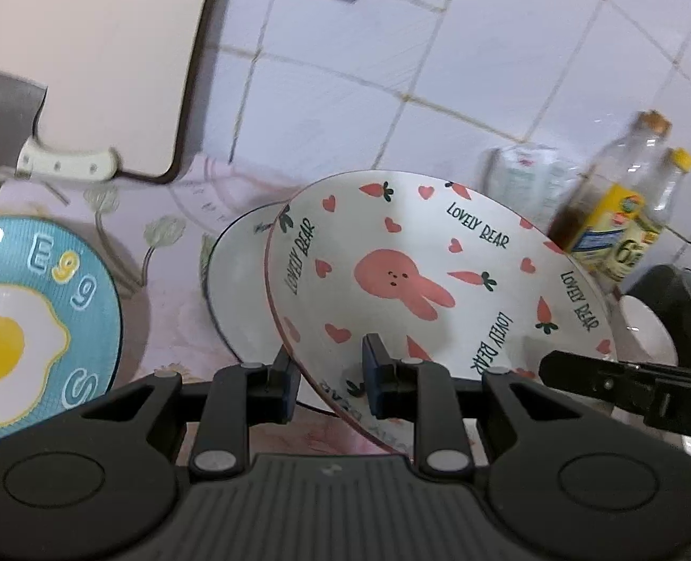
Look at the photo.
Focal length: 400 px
[INFO] which farther the white handle located at x=68, y=163 vs the blue fried-egg plate located at x=6, y=330: the white handle
[INFO] the white tiled wall located at x=484, y=59 depth from viewpoint: 331 millimeters
[INFO] the white dark-rimmed plate located at x=240, y=272 depth: 276 millimeters
[INFO] camera depth of the spot at x=112, y=356: 192 millimeters
